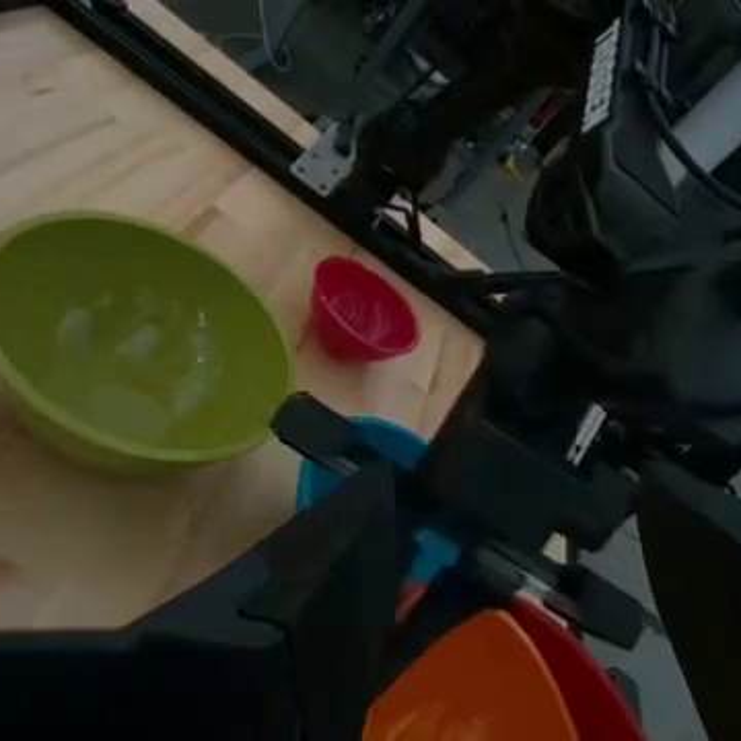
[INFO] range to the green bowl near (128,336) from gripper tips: 17.1in
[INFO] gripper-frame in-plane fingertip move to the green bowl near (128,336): left: 9.7in and down: 3.0in
